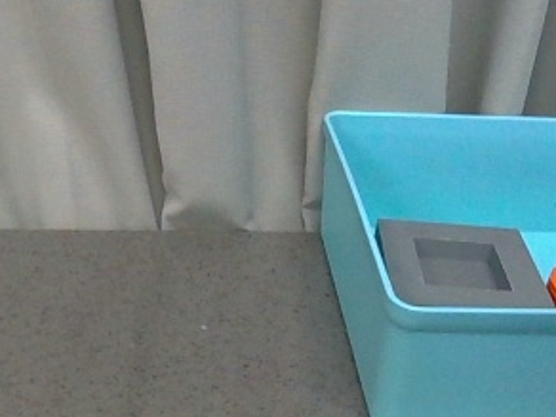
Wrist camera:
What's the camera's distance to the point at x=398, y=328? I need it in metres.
0.400 m

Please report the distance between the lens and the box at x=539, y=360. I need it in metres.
0.418 m

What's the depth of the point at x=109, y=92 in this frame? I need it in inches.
21.6 in

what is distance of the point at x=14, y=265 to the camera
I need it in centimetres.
56.2 cm

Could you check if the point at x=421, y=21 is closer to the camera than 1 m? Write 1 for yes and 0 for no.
1

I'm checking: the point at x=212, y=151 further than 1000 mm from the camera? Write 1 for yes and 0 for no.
0

